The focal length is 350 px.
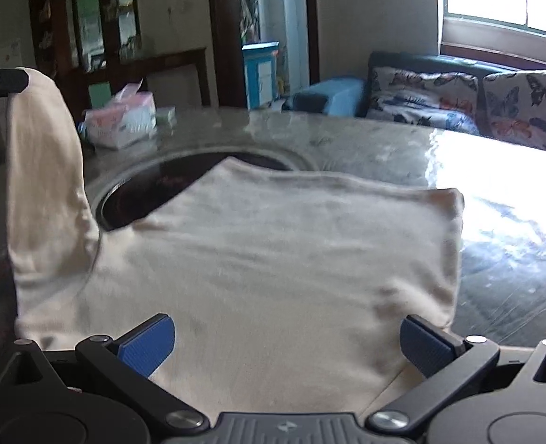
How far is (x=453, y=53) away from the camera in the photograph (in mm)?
1929

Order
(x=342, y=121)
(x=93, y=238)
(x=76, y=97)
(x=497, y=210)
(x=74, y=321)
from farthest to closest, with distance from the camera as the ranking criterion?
(x=76, y=97) → (x=342, y=121) → (x=497, y=210) → (x=93, y=238) → (x=74, y=321)

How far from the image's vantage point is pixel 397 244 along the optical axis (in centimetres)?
26.5

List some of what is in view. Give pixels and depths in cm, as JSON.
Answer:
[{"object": "glossy grey table", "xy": [521, 199], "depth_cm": 32.4}]

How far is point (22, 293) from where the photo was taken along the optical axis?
0.236 m

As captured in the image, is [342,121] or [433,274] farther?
[342,121]

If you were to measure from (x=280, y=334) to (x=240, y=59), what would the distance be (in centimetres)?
275.2

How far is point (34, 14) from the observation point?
310.3 centimetres

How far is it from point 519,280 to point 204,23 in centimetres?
274.0

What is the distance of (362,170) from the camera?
0.408 m

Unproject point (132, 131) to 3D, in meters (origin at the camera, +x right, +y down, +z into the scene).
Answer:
(-0.256, -0.164, 0.584)

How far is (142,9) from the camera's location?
8.181ft

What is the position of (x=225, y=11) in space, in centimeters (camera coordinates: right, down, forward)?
(-37.9, -160.9, 230.1)

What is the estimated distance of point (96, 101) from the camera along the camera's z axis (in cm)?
326.9

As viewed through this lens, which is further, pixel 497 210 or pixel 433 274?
pixel 497 210

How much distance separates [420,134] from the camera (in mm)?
527

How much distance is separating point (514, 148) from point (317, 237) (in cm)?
43.0

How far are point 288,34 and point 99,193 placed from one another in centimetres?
431.5
